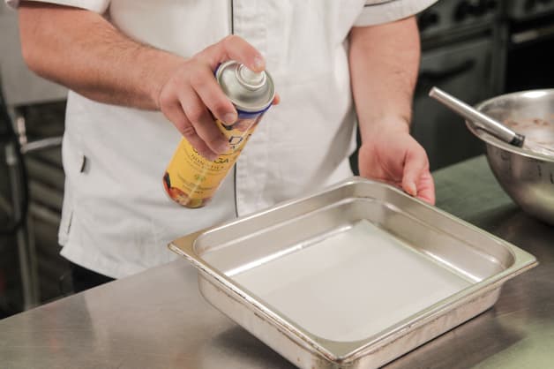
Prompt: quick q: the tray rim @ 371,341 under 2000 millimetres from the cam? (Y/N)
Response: Y

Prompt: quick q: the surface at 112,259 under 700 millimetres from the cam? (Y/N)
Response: N

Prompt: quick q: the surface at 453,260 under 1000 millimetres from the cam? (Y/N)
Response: N

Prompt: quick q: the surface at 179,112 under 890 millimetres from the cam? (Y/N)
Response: N

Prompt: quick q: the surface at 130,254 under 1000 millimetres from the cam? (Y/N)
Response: N

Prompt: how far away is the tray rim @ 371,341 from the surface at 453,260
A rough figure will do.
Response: Around 11 inches, point to point.

